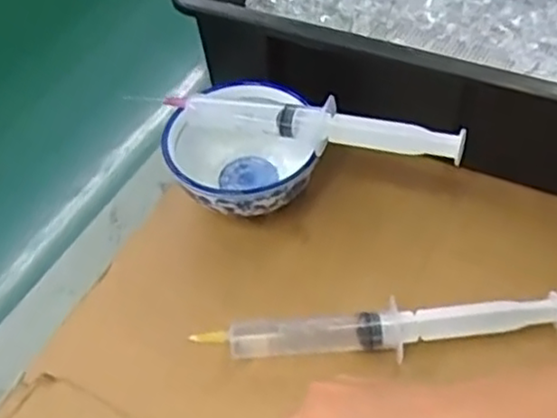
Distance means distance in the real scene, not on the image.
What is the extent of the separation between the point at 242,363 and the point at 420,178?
178 mm

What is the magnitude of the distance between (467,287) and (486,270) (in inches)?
0.63

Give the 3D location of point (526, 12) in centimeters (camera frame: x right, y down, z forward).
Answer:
(19.9, -15.7, 56.7)

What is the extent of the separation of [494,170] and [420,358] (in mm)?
154

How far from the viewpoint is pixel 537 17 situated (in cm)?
56.5

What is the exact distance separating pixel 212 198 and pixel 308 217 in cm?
7.2

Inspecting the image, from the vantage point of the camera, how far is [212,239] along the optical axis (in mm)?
445

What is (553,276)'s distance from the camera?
1.448ft

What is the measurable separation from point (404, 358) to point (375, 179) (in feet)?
0.438

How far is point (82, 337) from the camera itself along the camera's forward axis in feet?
1.335

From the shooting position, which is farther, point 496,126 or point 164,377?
point 496,126

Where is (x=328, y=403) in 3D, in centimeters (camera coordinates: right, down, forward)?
(2.0, 7.8, 28.0)

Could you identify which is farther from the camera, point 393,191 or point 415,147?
point 393,191

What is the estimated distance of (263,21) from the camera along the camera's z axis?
456 mm

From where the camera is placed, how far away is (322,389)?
288 millimetres

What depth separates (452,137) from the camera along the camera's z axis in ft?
1.320

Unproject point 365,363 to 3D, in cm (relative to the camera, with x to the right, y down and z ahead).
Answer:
(4.8, 8.4, 38.6)

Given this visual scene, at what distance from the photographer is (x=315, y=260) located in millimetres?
453

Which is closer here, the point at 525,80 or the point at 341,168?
the point at 525,80

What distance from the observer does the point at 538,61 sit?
21.07 inches

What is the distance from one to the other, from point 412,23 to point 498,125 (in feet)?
0.602
